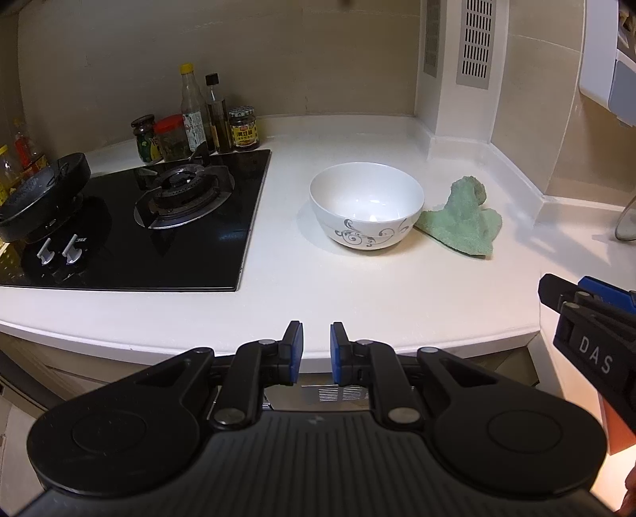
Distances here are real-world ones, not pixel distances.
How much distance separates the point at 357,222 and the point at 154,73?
2.194ft

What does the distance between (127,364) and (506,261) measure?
1.825 ft

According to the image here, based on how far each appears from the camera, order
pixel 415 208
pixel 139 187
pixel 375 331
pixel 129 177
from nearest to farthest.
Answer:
pixel 375 331
pixel 415 208
pixel 139 187
pixel 129 177

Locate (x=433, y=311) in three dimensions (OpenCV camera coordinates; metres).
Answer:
(0.133, 0.060, 0.327)

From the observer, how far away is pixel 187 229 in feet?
1.449

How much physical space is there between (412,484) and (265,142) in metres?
0.742

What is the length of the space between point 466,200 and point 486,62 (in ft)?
1.181

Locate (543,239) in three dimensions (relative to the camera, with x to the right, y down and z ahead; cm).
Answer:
(39.2, -3.6, 41.1)

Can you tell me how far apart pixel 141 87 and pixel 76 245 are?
44.8 centimetres

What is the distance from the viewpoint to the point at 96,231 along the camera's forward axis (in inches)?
18.02

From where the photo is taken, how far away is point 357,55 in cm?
57.0

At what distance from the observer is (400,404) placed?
0.063 m

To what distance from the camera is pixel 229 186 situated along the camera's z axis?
488mm

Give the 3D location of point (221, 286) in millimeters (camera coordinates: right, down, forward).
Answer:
(-122, 33, 358)

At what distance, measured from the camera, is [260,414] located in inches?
2.48

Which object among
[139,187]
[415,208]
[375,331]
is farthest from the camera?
[139,187]

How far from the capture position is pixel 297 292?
0.354 m

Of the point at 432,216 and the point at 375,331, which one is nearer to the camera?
the point at 375,331

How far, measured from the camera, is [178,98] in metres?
0.618

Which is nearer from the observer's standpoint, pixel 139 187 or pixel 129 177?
pixel 139 187

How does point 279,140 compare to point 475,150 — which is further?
point 279,140

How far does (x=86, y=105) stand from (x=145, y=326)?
0.750m

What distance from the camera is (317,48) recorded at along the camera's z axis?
21.99 inches
